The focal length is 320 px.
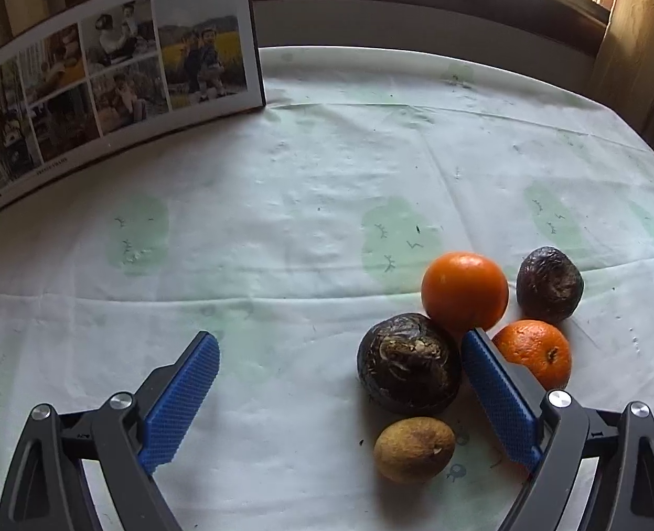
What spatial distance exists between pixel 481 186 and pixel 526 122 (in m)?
0.157

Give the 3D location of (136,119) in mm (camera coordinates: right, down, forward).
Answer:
(-159, -117, 213)

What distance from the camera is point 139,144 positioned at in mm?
225

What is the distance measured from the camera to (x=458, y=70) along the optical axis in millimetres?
308

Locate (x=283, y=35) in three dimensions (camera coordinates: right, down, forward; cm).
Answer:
(-8.9, -43.9, 50.3)

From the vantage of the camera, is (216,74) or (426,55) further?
(426,55)

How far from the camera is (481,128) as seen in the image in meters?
0.250

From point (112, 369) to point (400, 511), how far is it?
136 millimetres

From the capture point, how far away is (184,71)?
0.209 meters

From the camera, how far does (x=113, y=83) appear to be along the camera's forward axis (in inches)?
7.35

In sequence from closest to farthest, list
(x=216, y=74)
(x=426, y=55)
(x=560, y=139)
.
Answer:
(x=216, y=74)
(x=560, y=139)
(x=426, y=55)

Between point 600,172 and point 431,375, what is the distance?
0.299 metres

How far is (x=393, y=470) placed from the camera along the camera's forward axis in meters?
0.090

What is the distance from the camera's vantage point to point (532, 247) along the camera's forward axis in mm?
169

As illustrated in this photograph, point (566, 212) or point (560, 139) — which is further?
point (560, 139)

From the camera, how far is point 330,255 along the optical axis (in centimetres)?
16.3

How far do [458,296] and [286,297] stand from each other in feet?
0.249

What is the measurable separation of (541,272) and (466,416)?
0.077m

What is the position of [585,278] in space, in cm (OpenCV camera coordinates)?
(16.1, 1.1, 15.5)

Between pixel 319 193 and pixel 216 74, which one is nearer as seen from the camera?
pixel 319 193

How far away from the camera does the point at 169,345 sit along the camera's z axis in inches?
5.13

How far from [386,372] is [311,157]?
6.08 inches

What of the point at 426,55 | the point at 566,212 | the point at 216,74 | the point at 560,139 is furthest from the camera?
the point at 426,55
